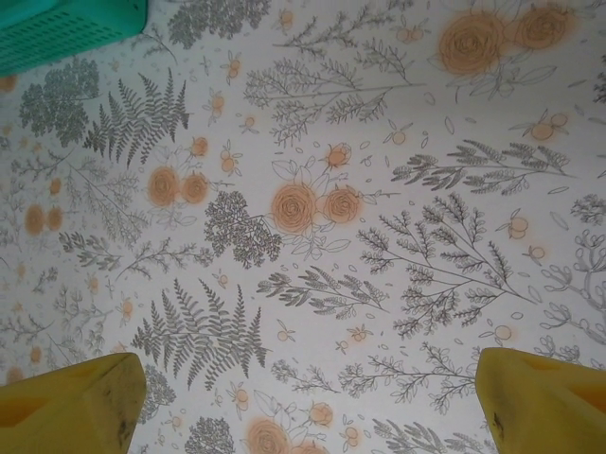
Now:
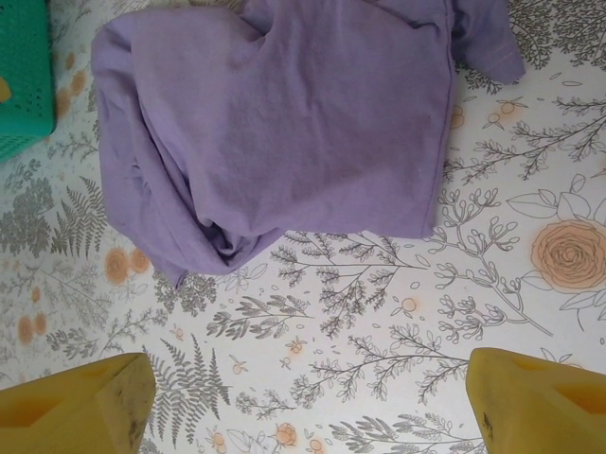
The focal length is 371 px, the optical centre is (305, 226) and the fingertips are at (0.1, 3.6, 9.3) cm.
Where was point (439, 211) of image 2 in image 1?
[572, 250]
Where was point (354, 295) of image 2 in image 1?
[443, 304]
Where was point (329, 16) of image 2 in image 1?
out of view
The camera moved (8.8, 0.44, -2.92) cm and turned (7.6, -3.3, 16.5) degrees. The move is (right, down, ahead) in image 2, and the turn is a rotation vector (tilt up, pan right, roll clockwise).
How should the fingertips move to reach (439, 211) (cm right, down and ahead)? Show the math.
Same point in image 1: (572, 250)
Lens distortion: small
Corrected for the turn = (572, 250) rotated by (-7.6, 3.3, -16.5) degrees = (609, 217)
Disparity in x = 609 - 439 = 170 px
Pixels from centre = 609 - 305 = 304 px
Depth = (focal length * move right - pixels from centre * move ahead) / disparity = (371 * 8.8 - 304 * (-2.92)) / 170 = (3264.8 - (-887.68)) / 170 = 4152.48 / 170 = 24.4 cm
Right of the camera = (x - centre x) * depth / focal length = (439 - 305) * 24.4 / 371 = 8.8 cm
Down from the camera = (y - centre y) * depth / focal length = (211 - 226) * 24.4 / 371 = -1.0 cm
From the fingertips = (right, down, depth) - fingertips = (8.8, -1.0, 24.4) - (0.1, 3.6, 9.3) = (8.7, -4.6, 15.1) cm
Between the fingers? no
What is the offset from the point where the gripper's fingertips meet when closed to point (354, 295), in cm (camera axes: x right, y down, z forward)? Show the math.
Same point in image 1: (443, 304)
Lens distortion: small
Corrected for the turn = (443, 304) rotated by (-7.6, 3.3, -16.5) degrees = (497, 310)
Disparity in x = 497 - 354 = 143 px
Pixels from centre = 497 - 305 = 192 px
Depth = (focal length * move right - pixels from centre * move ahead) / disparity = (371 * 8.8 - 192 * (-2.92)) / 143 = (3264.8 - (-560.64)) / 143 = 3825.44 / 143 = 26.8 cm
Right of the camera = (x - centre x) * depth / focal length = (354 - 305) * 26.8 / 371 = 3.5 cm
Down from the camera = (y - centre y) * depth / focal length = (295 - 226) * 26.8 / 371 = 5.0 cm
From the fingertips = (right, down, depth) - fingertips = (3.5, 5.0, 26.8) - (0.1, 3.6, 9.3) = (3.4, 1.4, 17.5) cm
Between the fingers? no
